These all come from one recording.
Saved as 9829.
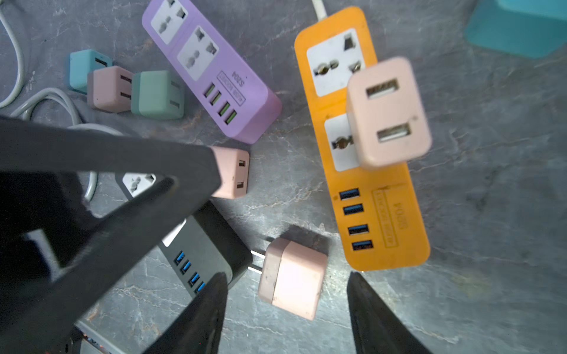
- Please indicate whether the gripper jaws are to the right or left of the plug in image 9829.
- Left
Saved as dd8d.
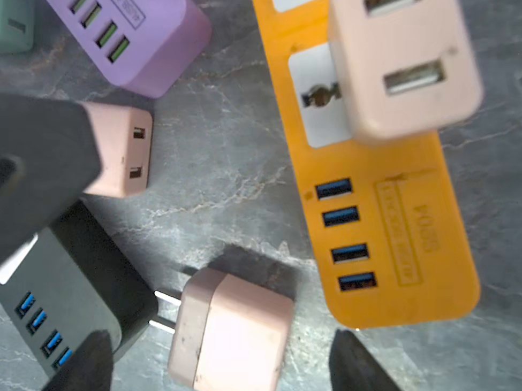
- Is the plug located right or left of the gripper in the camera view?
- Right
